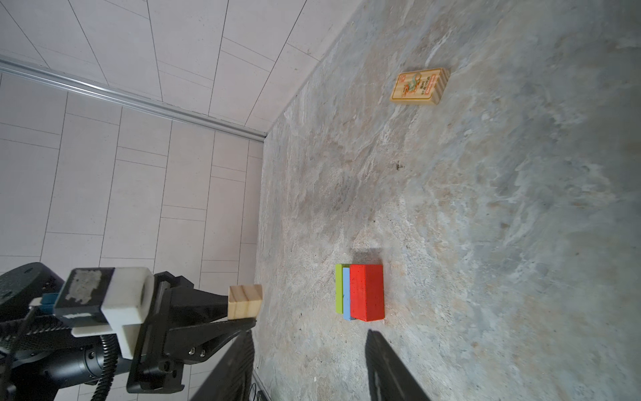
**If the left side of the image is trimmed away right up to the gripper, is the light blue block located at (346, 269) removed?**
No.

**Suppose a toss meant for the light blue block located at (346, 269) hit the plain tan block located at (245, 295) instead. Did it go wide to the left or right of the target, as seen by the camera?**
Left.

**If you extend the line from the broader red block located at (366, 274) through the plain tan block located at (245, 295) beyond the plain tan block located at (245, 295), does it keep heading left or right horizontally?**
Left.

